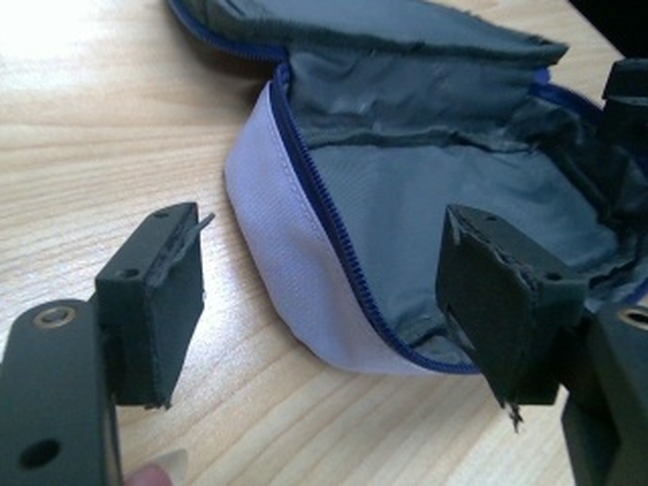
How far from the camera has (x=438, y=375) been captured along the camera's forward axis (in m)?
0.170

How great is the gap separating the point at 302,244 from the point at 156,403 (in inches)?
2.67

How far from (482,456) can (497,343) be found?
96 mm

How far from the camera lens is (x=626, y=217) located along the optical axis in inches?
9.93

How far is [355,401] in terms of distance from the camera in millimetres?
149

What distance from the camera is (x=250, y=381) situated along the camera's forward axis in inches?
5.39

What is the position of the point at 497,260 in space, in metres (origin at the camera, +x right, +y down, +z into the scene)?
(0.033, 0.003, 0.086)

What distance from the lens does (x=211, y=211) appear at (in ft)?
0.526

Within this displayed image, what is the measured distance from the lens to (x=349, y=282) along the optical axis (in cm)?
12.4

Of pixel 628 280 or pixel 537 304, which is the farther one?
pixel 628 280

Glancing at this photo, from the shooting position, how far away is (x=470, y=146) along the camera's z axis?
0.245 m

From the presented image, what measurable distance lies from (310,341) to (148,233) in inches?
2.79

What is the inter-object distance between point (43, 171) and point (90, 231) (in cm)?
2.7

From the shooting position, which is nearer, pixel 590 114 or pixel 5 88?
pixel 5 88

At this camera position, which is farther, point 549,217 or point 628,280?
point 549,217

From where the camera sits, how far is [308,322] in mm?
140

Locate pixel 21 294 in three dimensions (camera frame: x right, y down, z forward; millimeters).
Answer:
(-87, 15, 119)

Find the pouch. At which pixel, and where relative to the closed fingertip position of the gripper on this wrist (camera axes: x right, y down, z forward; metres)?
(430, 191), offset (0.052, -0.020, 0.103)
